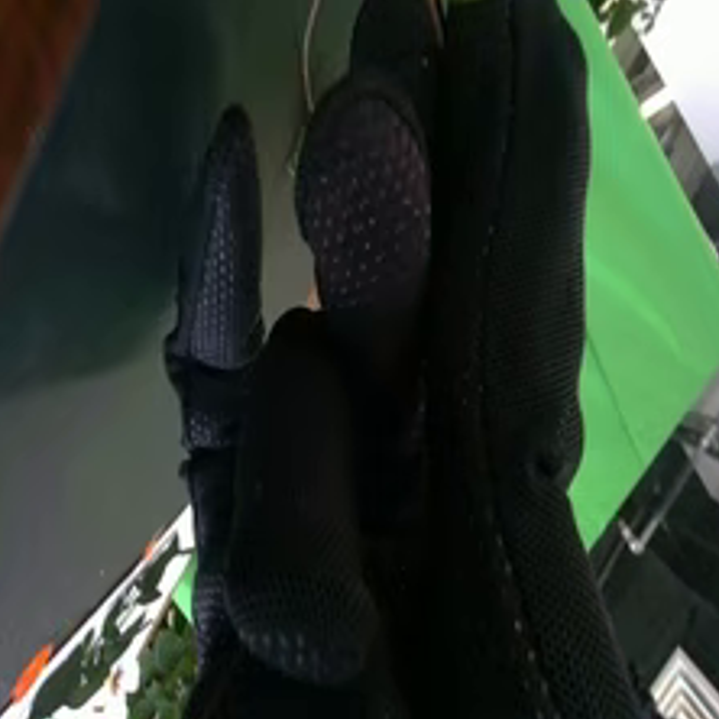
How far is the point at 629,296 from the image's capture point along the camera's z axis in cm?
123.6

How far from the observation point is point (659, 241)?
1.213 m

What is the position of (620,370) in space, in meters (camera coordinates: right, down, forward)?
(0.910, 0.022, 1.257)

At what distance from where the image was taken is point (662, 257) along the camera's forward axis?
121.5 cm

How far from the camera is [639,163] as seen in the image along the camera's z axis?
1.207 meters

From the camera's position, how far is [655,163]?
120.1cm

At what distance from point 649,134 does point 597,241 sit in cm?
25.2

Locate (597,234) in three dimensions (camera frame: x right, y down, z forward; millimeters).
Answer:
(816, -241, 1235)

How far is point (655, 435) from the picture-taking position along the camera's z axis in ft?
4.137

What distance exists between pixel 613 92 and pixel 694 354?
1.892 feet

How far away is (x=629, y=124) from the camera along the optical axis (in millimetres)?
1205

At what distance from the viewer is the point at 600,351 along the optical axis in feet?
4.130

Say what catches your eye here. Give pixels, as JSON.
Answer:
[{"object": "thin pale stem", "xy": [306, 56]}]
